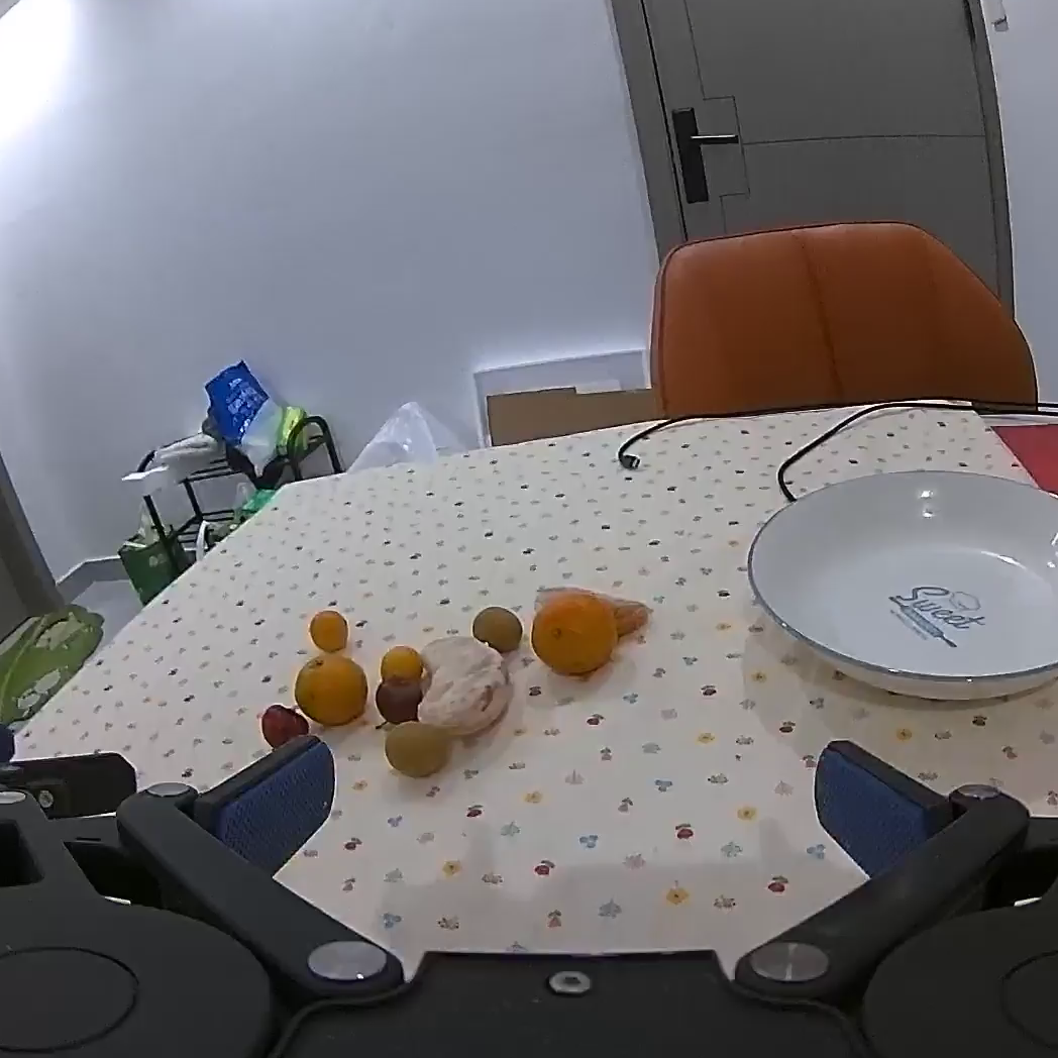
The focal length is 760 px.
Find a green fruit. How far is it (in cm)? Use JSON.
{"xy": [418, 748], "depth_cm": 33.1}
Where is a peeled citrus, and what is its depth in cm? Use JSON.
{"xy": [464, 685], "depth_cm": 36.0}
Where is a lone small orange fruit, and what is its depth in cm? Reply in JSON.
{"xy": [327, 631], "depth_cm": 44.8}
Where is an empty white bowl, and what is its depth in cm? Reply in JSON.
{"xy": [942, 585], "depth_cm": 38.1}
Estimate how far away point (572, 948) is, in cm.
24.2
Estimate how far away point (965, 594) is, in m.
0.370
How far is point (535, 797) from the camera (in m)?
0.311
